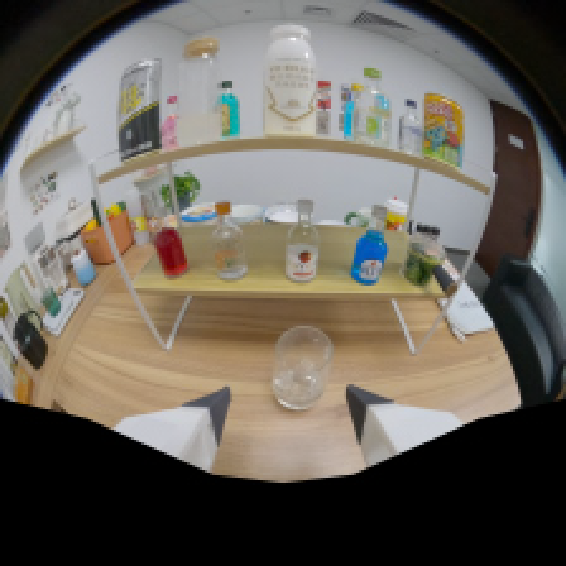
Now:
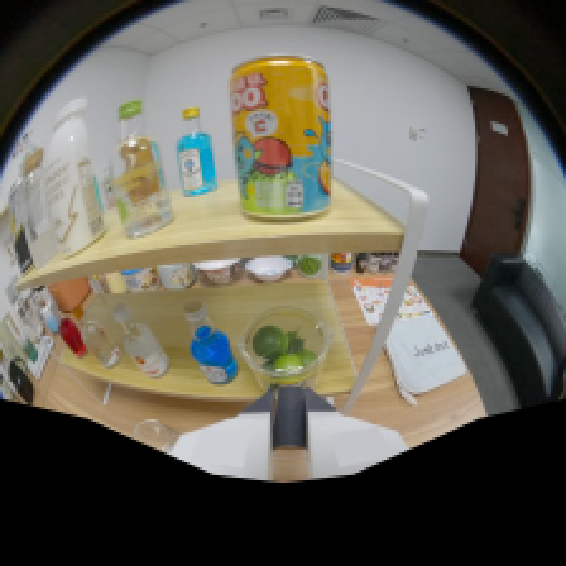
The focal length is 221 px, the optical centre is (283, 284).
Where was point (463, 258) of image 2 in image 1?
[476, 259]
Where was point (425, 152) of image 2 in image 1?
hidden
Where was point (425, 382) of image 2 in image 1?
[469, 326]
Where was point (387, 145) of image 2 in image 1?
hidden
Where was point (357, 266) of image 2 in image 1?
hidden
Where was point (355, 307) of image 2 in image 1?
hidden
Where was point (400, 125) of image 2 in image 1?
hidden
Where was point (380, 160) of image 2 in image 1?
hidden
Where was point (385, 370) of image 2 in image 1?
[439, 315]
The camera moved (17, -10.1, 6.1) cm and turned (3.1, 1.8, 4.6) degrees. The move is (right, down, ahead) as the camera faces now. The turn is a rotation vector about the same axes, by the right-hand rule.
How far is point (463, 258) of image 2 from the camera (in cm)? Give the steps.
Match in image 1: (476, 259)
Lens distortion: too large to triangulate
Depth ≈ 209.5 cm
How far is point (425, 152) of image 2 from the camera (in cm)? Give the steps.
Match in image 1: hidden, so can't triangulate
Depth ≈ 153.1 cm
